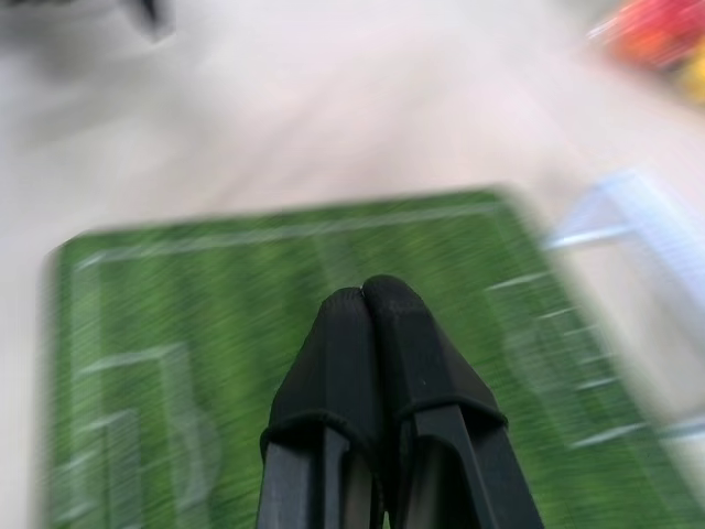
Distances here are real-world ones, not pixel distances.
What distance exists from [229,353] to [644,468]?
0.556 feet

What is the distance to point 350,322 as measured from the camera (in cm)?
7.3

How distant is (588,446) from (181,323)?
0.554ft

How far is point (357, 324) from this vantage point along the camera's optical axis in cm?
7.3

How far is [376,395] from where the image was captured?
0.209ft

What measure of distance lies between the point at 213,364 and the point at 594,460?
0.153m

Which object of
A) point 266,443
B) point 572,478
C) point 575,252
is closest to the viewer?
point 266,443

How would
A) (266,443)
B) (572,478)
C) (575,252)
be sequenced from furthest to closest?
(575,252) → (572,478) → (266,443)

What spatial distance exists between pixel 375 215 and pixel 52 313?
14.7cm

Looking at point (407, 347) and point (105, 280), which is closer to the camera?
point (407, 347)

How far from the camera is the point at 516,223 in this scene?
237 mm

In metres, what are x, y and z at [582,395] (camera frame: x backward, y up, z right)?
(-0.184, -0.056, 0.101)

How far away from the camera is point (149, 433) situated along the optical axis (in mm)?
142

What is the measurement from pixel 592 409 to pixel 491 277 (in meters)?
0.071

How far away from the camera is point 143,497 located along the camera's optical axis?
131 millimetres

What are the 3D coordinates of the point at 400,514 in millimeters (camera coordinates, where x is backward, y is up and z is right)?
(-63, -37, 8)

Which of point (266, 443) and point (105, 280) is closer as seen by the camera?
point (266, 443)

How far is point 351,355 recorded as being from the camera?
6.6 cm

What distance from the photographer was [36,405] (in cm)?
14.3

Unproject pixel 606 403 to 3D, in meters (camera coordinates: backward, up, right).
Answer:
(-0.183, -0.060, 0.111)

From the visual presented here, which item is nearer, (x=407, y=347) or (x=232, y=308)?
(x=407, y=347)

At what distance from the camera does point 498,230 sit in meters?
0.233

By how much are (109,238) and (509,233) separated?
0.194 m
